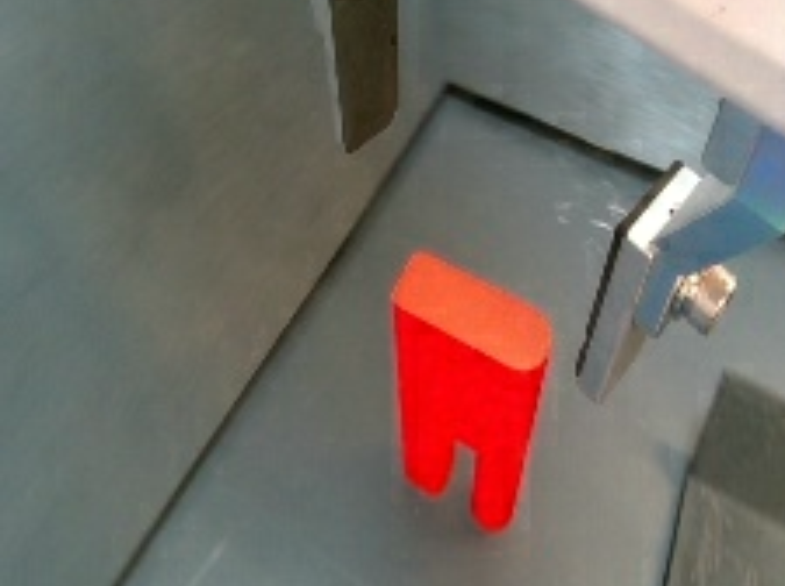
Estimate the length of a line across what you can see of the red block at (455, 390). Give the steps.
Real size ≈ 5.2 cm
Endpoints: (399, 378), (535, 409)
Size in the image = √((535 − 399)² + (409 − 378)²) = 139 px
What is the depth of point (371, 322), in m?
0.302
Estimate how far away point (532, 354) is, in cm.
17.0
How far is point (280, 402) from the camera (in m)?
0.279
